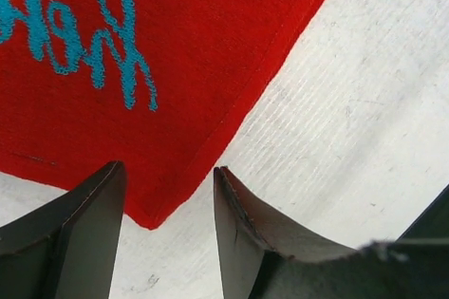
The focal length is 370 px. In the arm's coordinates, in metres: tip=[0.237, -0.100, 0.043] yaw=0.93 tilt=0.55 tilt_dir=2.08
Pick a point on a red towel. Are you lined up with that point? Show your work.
Red towel: at (120, 28)
Where the gripper would land: (155, 143)
Offset right in the image ≈ -0.014 m
Offset up in the image ≈ 0.053 m
Image right, in the arm's axes = (cos(yaw), sin(yaw)) = (cos(0.93), sin(0.93)) = (0.598, 0.802)
Image up, in the arm's axes = (-sin(yaw), cos(yaw)) = (-0.802, 0.598)
Move = offset right × image right + offset up × image up = -0.014 × (0.598, 0.802) + 0.053 × (-0.802, 0.598) = (-0.051, 0.020) m
Target = tip + move = (0.237, -0.100) + (-0.051, 0.020) = (0.186, -0.080) m
Distance to move = √((-0.051)² + 0.020²) = 0.055 m
Lined up (within 0.02 m)? 0.055 ≥ 0.02, so no
